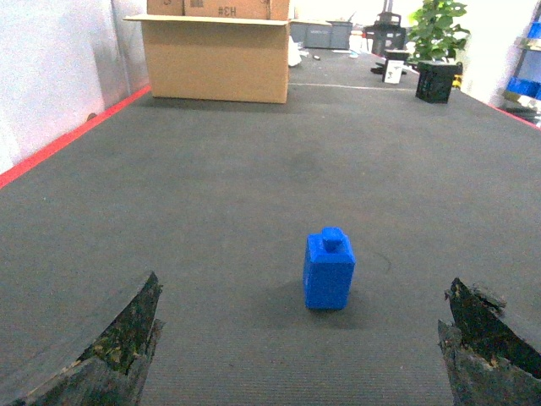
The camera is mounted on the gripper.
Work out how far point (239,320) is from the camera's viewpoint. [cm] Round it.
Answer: 36
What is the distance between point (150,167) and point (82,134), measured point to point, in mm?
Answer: 289
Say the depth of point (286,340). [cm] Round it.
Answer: 34
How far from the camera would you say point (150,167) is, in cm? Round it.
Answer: 69
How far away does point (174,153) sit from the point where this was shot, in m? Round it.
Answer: 0.75
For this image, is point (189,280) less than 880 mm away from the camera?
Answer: yes
